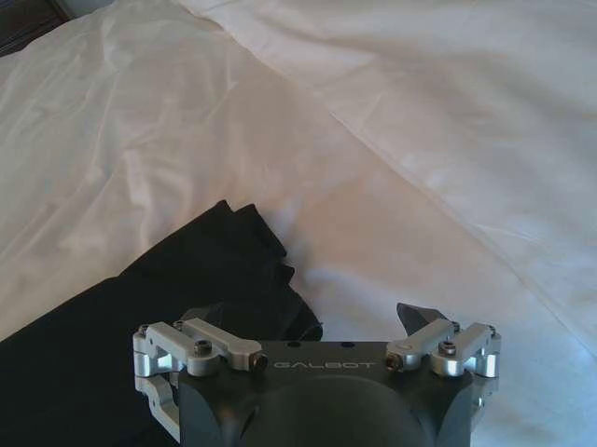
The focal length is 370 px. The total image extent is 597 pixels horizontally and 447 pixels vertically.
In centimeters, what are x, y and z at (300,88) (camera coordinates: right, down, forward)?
(0.8, -15.8, 41.1)

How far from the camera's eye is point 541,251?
7.82 inches

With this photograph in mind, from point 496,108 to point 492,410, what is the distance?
0.184 meters

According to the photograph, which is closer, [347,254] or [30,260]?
[347,254]

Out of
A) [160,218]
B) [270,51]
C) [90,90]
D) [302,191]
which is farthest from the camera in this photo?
[90,90]

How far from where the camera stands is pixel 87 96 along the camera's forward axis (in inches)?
26.43

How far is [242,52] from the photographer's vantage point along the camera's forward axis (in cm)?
59.4

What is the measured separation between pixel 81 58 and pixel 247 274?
0.862 meters

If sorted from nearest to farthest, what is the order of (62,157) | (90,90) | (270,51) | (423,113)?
(423,113)
(270,51)
(62,157)
(90,90)

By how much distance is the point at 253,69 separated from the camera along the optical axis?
20.53 inches

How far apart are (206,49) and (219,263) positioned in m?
0.511

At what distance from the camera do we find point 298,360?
118 mm

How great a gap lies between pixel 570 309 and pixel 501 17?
0.694 ft

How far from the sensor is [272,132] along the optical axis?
39.7 cm

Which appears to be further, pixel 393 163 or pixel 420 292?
pixel 393 163

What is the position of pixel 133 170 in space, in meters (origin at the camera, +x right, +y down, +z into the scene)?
(-0.201, -0.071, 0.458)

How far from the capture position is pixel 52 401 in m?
0.272

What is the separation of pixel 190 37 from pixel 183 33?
34 mm

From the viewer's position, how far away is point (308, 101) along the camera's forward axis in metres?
0.407

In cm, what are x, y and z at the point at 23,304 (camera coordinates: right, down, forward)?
(-26.8, 7.7, 36.0)

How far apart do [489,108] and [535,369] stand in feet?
0.537

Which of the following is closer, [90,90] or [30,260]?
[30,260]

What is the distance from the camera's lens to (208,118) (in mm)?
461
